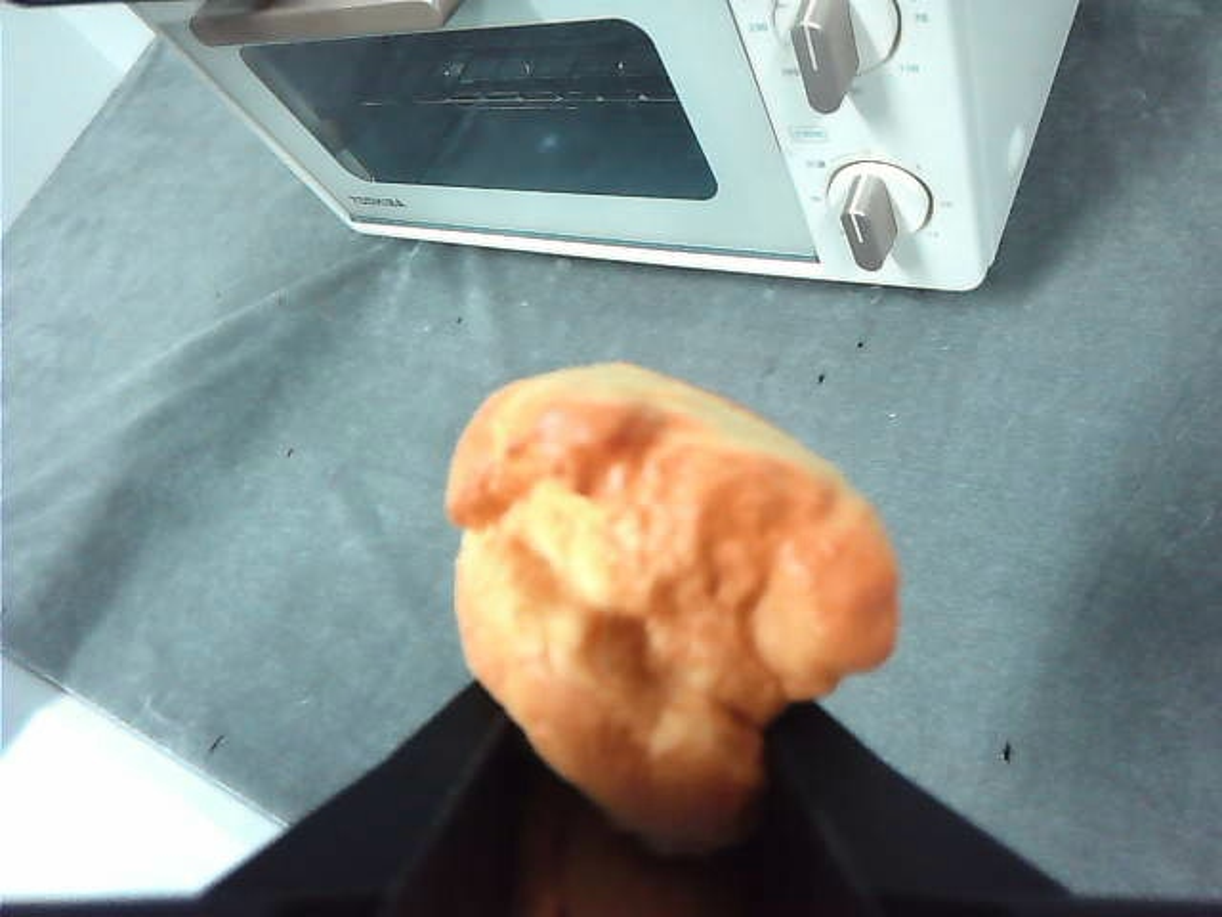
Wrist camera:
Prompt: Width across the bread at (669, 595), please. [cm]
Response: 4.7

